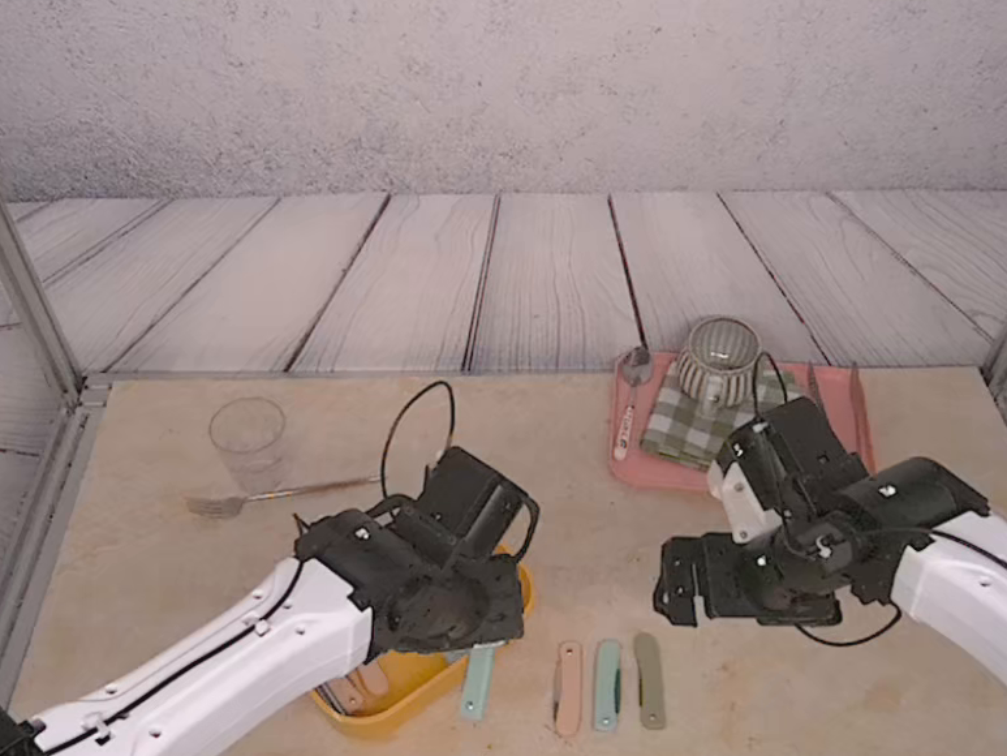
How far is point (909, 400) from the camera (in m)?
1.212
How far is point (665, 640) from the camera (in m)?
0.994
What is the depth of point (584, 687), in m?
0.957
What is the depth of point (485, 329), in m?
1.222
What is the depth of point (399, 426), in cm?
70.0
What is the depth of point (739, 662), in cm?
97.8
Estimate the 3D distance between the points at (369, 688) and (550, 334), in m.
0.507
